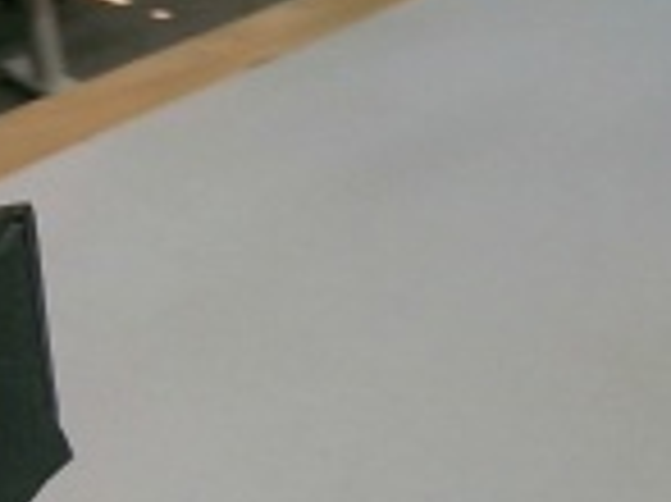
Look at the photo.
Depth to the point at (554, 66), please.
a) 108.2 centimeters b) 54.8 centimeters c) 152.1 centimeters d) 77.0 centimeters
b)
I'm trying to figure out if the point at (372, 399) or the point at (244, 271) is closer to the camera. Which?
a) the point at (244, 271) b) the point at (372, 399)
b)
For this image, determine the depth of the point at (372, 79).
a) 121.6 centimeters b) 81.0 centimeters c) 53.9 centimeters
c)
Need depth of the point at (175, 330) from the camera.
a) 36.9 centimeters b) 24.8 centimeters c) 16.6 centimeters d) 55.1 centimeters
a)
Tell me how far into the scene the point at (490, 394) sits, measured from the camera.
a) 91.5 centimeters b) 55.2 centimeters c) 20.1 centimeters d) 33.3 centimeters
d)
please estimate depth for the point at (463, 271)
a) 39.1 centimeters b) 12.1 centimeters c) 70.4 centimeters d) 21.7 centimeters
a)
How far is the point at (244, 271) to the point at (490, 394)?
a) 21.4 centimeters b) 11.6 centimeters c) 72.4 centimeters d) 39.3 centimeters
b)
